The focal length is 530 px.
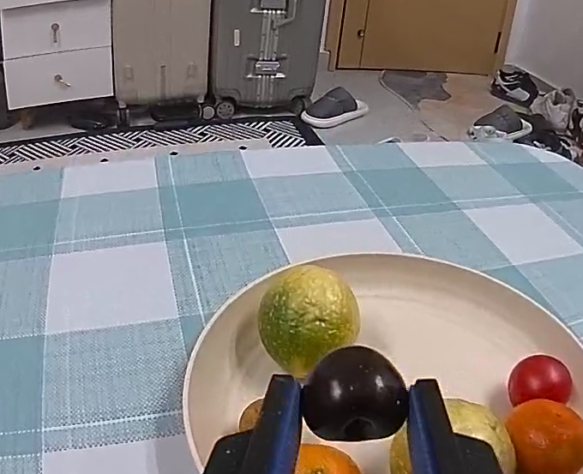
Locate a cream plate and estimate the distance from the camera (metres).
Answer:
(454, 277), 0.303 metres

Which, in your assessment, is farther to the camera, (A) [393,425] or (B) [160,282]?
(B) [160,282]

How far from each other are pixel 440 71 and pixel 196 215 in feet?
7.436

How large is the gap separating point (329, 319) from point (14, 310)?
0.194 metres

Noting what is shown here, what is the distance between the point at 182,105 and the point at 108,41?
32.7cm

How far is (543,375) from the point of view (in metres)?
0.231

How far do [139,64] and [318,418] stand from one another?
160.1 centimetres

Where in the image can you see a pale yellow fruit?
(480,431)

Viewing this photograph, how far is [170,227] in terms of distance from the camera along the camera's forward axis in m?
0.372

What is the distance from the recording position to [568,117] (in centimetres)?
180.7

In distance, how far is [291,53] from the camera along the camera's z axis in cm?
160.1

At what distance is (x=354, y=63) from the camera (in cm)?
222.7

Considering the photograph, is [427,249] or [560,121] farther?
[560,121]

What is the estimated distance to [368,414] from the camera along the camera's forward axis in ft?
0.384

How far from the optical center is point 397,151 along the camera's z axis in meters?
0.506

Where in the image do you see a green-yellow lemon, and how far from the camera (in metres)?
(309,320), 0.237 metres

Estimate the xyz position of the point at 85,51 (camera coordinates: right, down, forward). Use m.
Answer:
(-0.646, -0.570, 1.470)

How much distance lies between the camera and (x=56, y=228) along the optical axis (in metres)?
0.360

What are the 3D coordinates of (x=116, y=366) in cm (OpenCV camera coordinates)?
(-9.4, 6.7, 26.2)

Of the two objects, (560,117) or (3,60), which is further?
(560,117)

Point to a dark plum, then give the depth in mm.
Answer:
[356, 410], 117 mm
